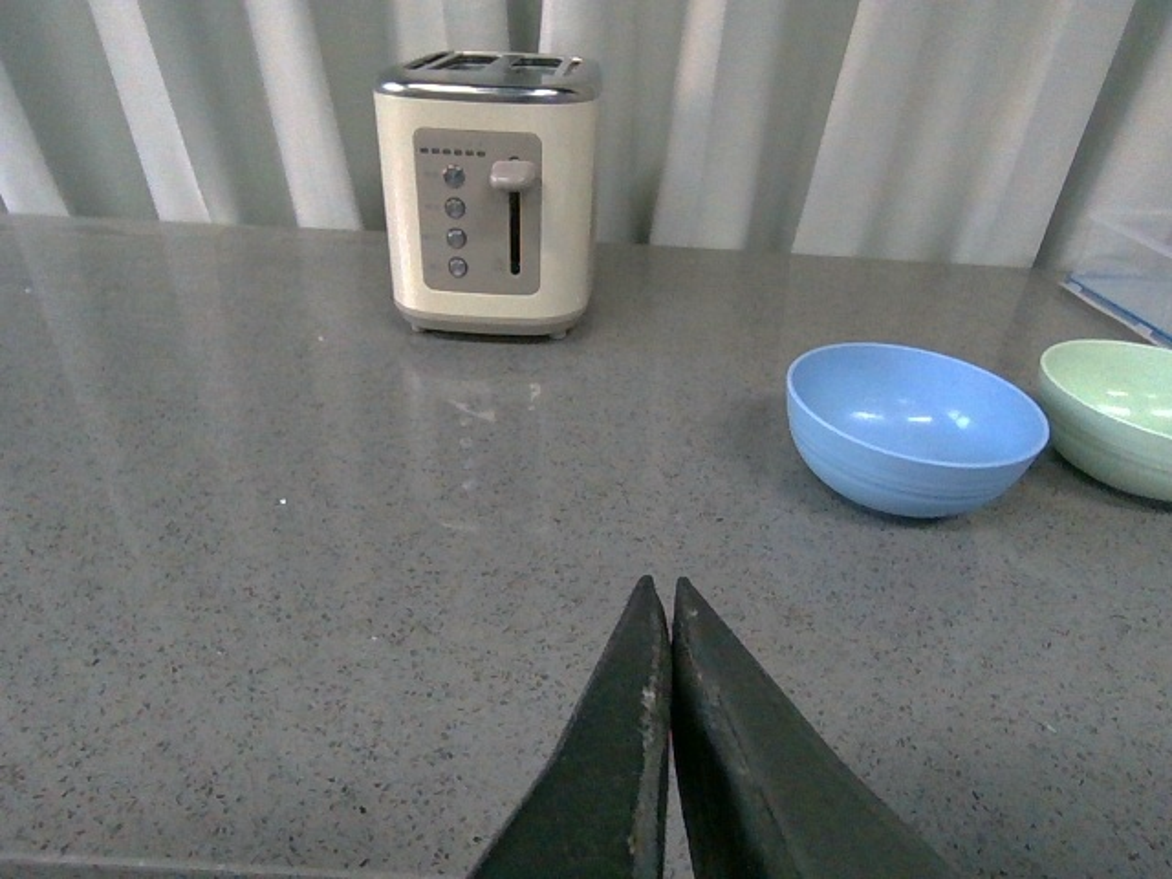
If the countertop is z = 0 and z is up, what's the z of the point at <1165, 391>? 3.1cm
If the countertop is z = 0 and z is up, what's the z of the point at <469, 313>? 2.8cm
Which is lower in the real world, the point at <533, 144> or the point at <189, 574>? The point at <189, 574>
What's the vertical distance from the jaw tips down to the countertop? 16.3cm
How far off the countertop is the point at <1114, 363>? 4.2cm
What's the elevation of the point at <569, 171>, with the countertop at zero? 12.9cm
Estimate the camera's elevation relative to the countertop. 23.5cm
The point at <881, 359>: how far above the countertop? 5.1cm
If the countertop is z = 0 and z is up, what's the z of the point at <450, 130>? 15.4cm
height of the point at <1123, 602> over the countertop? 0.0cm
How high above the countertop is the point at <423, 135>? 15.0cm
